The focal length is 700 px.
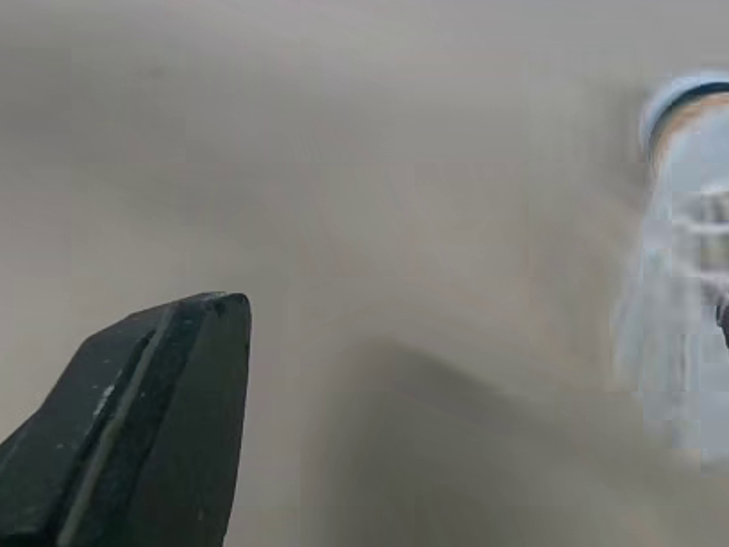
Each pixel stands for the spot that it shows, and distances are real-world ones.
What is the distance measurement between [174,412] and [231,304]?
0.024 metres

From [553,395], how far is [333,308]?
0.042 meters

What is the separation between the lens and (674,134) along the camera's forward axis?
0.467 ft

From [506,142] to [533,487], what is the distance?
0.083m

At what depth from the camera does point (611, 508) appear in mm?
102

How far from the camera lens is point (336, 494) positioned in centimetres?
10.4

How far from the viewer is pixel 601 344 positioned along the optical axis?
12.4 centimetres

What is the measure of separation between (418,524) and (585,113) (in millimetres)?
108

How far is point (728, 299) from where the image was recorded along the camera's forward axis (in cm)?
9.8

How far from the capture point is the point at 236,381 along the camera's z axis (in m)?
0.090

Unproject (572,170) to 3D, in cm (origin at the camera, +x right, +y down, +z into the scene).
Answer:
(4.7, -2.3, 15.2)

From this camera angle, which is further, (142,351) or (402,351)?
(402,351)

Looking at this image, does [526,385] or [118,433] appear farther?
[526,385]

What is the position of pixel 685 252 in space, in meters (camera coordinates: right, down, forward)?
(0.066, -0.004, 0.138)

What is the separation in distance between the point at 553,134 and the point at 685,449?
3.15 inches

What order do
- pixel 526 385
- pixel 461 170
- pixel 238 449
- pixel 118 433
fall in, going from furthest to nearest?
pixel 461 170
pixel 526 385
pixel 238 449
pixel 118 433

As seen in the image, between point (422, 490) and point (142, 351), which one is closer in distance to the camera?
point (142, 351)

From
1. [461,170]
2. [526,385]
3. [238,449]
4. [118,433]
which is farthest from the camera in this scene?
[461,170]

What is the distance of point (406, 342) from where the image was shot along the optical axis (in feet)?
0.408

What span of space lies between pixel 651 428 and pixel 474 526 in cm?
3.5

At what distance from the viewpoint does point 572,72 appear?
17.5cm

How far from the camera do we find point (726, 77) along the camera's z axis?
0.148m

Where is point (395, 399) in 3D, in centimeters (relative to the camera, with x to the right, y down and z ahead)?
(0.5, 2.1, 11.6)
